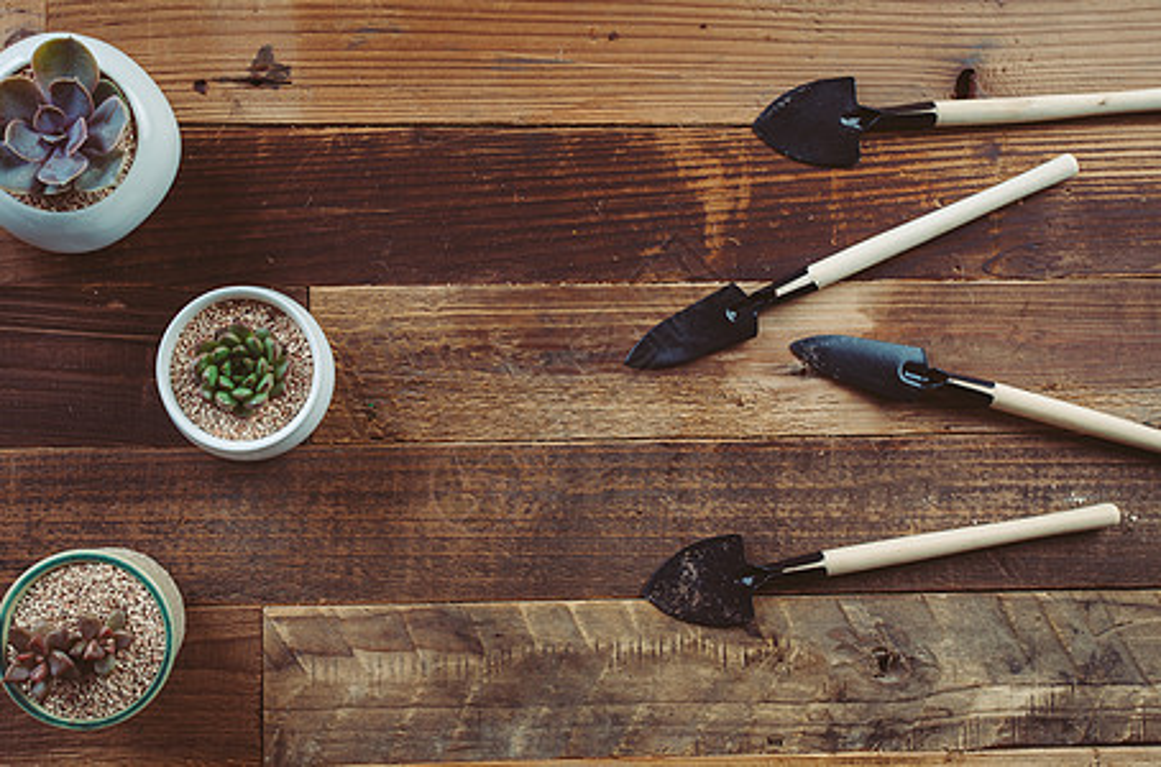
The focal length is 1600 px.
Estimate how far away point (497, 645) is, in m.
0.69
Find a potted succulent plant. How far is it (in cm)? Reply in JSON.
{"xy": [244, 371], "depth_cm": 66.8}
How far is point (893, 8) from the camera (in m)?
0.72
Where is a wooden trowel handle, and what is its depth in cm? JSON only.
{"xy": [965, 540], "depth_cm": 69.6}
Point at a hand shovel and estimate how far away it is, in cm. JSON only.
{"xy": [735, 581], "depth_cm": 69.4}
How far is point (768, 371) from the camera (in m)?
0.71
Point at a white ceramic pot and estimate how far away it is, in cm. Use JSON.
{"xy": [300, 418], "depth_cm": 66.6}
